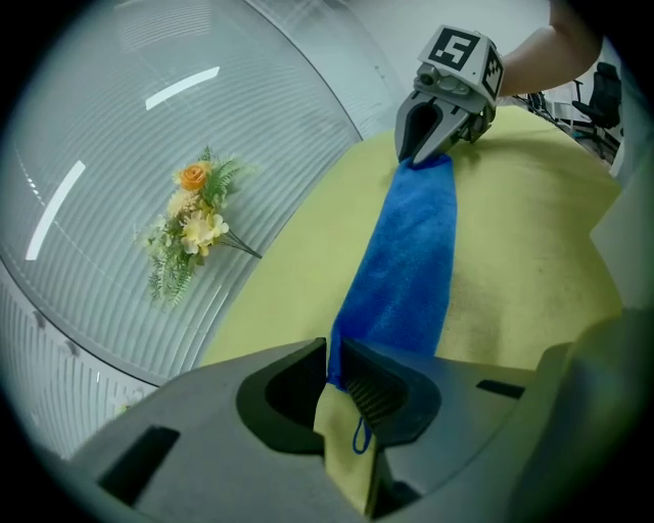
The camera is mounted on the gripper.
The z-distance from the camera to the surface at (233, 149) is 11.1in.
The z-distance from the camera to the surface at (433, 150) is 5.8in.
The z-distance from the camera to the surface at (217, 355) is 8.4in.
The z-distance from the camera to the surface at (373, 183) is 9.8in.
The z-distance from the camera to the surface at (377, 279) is 5.4in.
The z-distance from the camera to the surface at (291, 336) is 6.0in.
